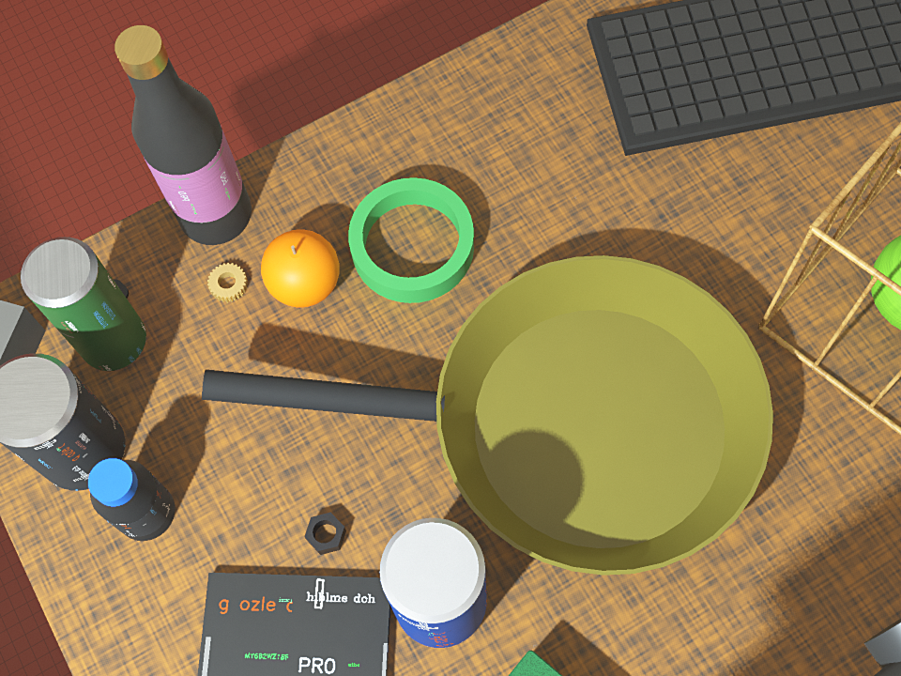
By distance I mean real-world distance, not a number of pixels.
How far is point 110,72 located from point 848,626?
5.256 ft

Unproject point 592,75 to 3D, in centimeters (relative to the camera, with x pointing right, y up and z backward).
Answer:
(12.0, 22.1, -103.9)

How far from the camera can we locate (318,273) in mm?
928

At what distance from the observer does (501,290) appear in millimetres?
920

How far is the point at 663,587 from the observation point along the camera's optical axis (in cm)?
88.0

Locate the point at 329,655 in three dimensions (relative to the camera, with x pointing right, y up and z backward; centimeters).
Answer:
(-8.4, -22.1, -86.0)

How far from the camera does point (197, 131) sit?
0.86 meters

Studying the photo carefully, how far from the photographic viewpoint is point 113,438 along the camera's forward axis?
0.90 meters

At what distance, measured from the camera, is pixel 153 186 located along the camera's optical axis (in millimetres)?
1980

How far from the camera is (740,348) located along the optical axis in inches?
35.58

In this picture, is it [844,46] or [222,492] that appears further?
[844,46]

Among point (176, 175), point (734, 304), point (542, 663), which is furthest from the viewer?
point (734, 304)

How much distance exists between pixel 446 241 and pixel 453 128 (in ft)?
0.34

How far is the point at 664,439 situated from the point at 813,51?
0.36 m

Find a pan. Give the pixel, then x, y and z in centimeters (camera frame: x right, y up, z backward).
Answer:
(582, 413), at (9.9, -5.7, -92.6)

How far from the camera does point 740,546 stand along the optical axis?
0.89 meters

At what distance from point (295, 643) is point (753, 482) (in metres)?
0.34

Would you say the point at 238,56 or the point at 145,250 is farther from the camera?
the point at 238,56
